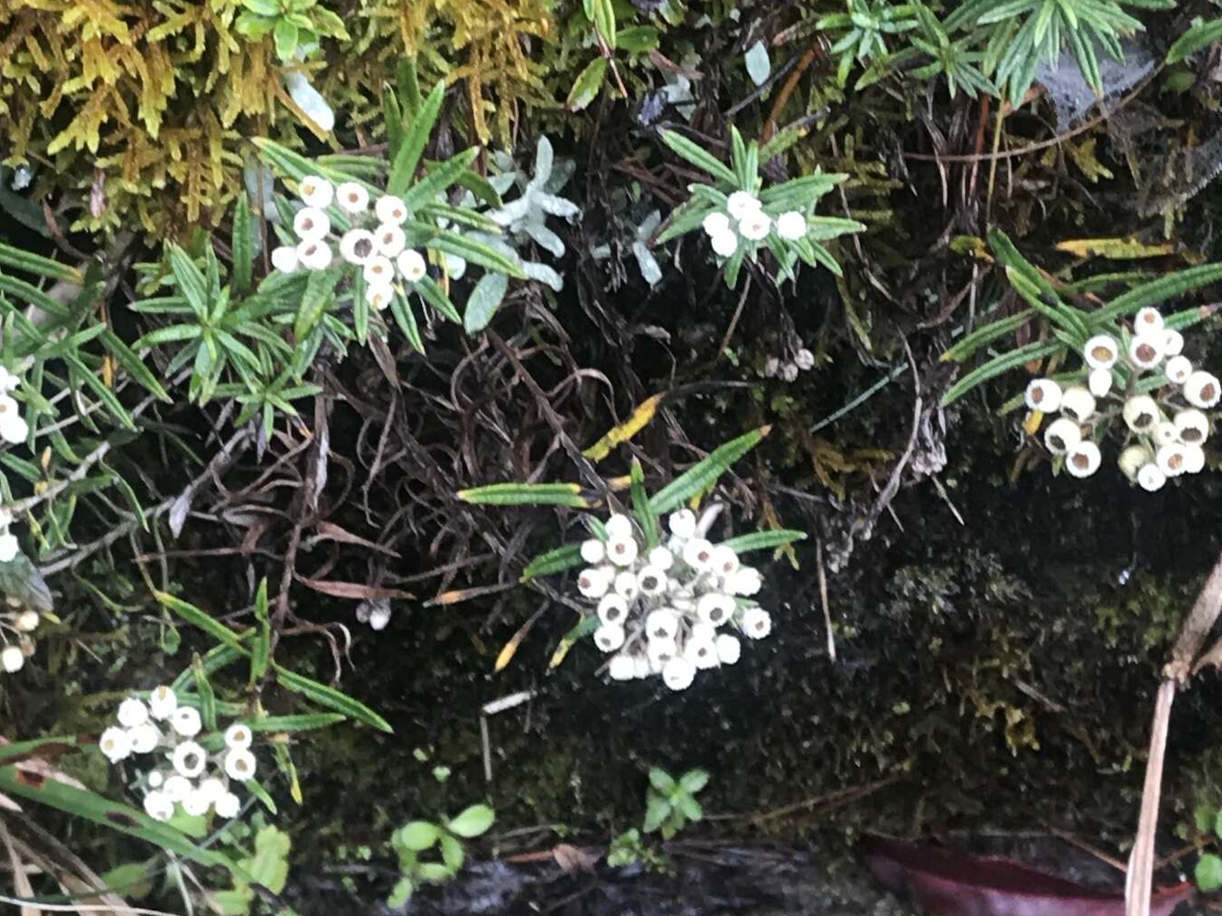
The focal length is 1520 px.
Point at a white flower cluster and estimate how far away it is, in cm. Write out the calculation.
Pixel: (667, 601)
Endpoints: (583, 562), (764, 636)
Apparent span = √((764 − 583)² + (636 − 562)²) = 196 px
Actual span ≈ 4.1 cm
Distance from the camera = focal length × actual span / apparent span = 1520 × 4.1 / 196 = 31.8 cm
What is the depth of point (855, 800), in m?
0.401
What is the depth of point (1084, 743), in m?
0.398
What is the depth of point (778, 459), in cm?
37.5
